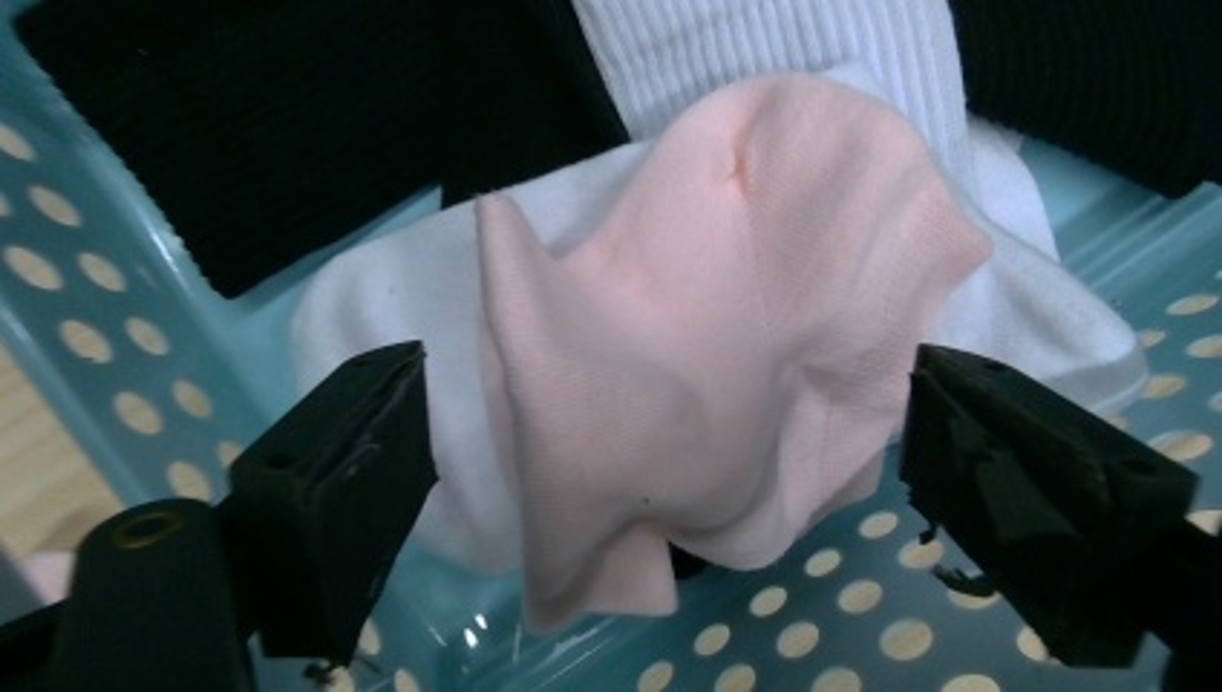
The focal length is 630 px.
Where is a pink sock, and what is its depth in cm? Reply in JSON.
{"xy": [701, 344], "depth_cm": 11.4}
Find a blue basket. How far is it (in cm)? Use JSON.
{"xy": [154, 358], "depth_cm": 12.2}
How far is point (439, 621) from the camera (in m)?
0.151
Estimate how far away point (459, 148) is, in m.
0.138
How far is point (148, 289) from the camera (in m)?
0.132
